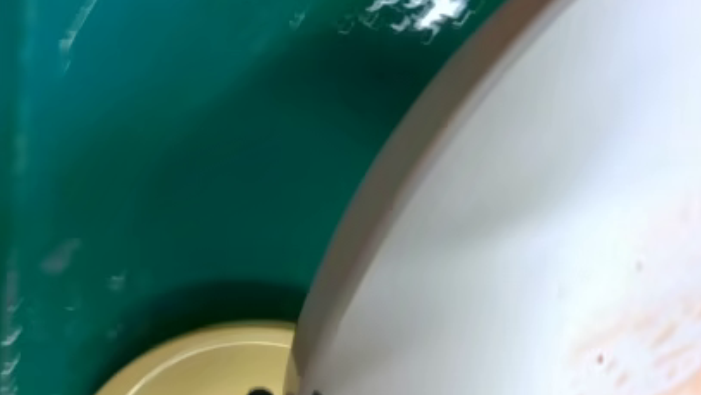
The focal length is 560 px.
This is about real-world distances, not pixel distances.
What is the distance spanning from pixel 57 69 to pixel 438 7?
0.539 ft

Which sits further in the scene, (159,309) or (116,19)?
(159,309)

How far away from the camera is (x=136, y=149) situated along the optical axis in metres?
0.240

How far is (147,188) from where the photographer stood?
244 millimetres

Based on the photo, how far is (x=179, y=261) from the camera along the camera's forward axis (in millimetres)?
253

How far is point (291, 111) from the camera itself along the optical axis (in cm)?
24.6

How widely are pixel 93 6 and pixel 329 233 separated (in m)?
0.142

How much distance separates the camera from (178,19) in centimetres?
23.1

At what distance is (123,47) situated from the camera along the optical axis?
0.230m

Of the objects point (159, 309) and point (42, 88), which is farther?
point (159, 309)

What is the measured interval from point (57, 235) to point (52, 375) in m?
0.073

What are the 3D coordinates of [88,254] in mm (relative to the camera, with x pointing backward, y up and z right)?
(-246, -26, -121)

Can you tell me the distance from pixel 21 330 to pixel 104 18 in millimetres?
151

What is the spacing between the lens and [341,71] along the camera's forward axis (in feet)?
0.805

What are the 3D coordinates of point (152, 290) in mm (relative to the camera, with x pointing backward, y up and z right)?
(-254, -44, -94)

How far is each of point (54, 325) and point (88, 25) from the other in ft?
0.459

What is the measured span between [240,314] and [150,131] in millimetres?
95

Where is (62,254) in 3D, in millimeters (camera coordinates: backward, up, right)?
(-245, -26, -133)

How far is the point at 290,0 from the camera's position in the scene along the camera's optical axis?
23.6 cm

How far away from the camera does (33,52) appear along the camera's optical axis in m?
0.225
